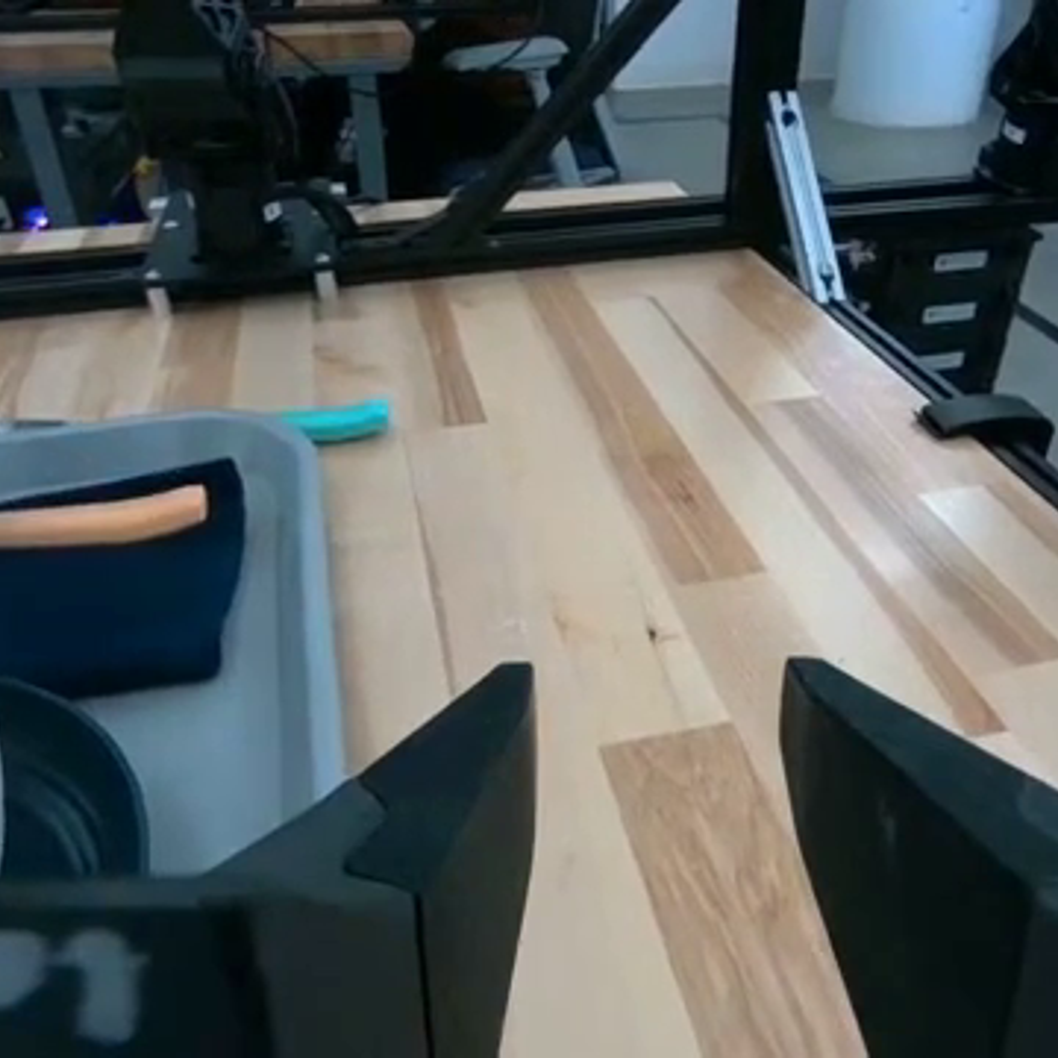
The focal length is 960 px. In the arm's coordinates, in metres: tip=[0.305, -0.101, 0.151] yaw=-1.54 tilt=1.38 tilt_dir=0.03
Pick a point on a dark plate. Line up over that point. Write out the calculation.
Dark plate: at (69, 783)
Going straight down, the gripper lands: below the image
Offset right in the image ≈ -0.163 m
Offset up in the image ≈ 0.116 m
Image right, in the arm's axes = (cos(yaw), sin(yaw)) = (cos(-1.54), sin(-1.54)) = (0.031, -1.000)
Image up, in the arm's axes = (-sin(yaw), cos(yaw)) = (1.000, 0.031)
Move = offset right * image right + offset up * image up = -0.163 * (0.031, -1.000) + 0.116 * (1.000, 0.031) = (0.111, 0.167) m
Goal = tip + move = (0.305, -0.101) + (0.111, 0.167) = (0.416, 0.066) m
Distance to move = sqrt(0.111^2 + 0.167^2) = 0.201 m
Already lined up (within 0.02 m)? 0.201 >= 0.02, so no
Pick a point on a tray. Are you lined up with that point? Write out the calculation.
Tray: at (233, 747)
Going straight down, the gripper lands: below the image
Offset right in the image ≈ -0.127 m
Offset up in the image ≈ 0.148 m
Image right, in the arm's axes = (cos(yaw), sin(yaw)) = (cos(-1.54), sin(-1.54)) = (0.031, -1.000)
Image up, in the arm's axes = (-sin(yaw), cos(yaw)) = (1.000, 0.031)
Move = offset right * image right + offset up * image up = -0.127 * (0.031, -1.000) + 0.148 * (1.000, 0.031) = (0.144, 0.132) m
Goal = tip + move = (0.305, -0.101) + (0.144, 0.132) = (0.449, 0.031) m
Distance to move = sqrt(0.144^2 + 0.132^2) = 0.195 m
Lined up (within 0.02 m)? 0.195 >= 0.02, so no
